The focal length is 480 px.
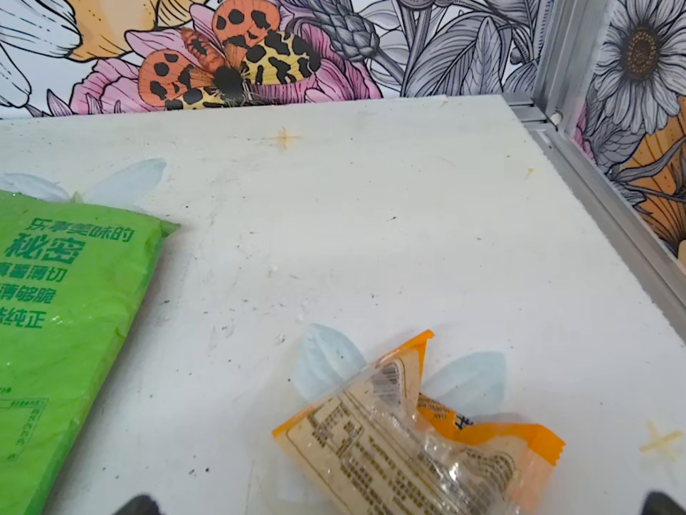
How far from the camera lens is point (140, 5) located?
0.387 m

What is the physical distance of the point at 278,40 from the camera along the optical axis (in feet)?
1.366

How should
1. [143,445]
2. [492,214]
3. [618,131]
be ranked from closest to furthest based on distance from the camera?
1. [143,445]
2. [492,214]
3. [618,131]

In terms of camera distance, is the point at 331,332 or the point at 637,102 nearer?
the point at 331,332

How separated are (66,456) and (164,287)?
0.096 metres

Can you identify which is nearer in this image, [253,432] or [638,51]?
[253,432]

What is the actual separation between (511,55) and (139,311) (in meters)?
0.390

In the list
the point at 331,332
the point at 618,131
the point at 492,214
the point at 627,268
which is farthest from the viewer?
the point at 618,131

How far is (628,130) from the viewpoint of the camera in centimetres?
38.9

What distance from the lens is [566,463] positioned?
200mm

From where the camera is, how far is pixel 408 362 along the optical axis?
205mm

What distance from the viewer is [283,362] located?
0.241 metres

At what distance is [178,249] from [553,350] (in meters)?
0.220

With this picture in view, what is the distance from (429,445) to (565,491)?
0.069 m

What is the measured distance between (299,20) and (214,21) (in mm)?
68

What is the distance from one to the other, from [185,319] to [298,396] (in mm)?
76

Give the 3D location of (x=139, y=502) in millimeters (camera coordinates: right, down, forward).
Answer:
(-36, 41, 93)

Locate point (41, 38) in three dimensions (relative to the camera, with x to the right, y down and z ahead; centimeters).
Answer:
(-22.8, -15.8, 39.5)

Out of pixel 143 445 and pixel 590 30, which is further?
pixel 590 30

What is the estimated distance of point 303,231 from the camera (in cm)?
30.6

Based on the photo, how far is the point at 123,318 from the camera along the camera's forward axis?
0.238 metres

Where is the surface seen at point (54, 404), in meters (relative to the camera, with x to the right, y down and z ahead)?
(-0.116, 0.056, 0.212)

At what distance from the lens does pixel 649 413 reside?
0.701 feet
